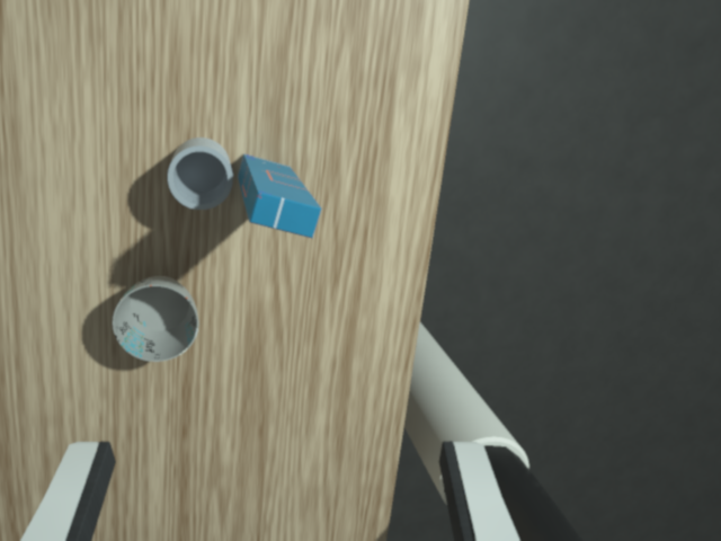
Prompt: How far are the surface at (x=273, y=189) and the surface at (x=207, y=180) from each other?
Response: 5.1 in

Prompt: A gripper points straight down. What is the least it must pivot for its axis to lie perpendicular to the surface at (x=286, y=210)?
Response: 0°

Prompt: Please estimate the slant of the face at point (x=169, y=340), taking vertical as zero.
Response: 12°

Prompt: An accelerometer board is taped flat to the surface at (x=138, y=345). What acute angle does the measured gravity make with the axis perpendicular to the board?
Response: 82°

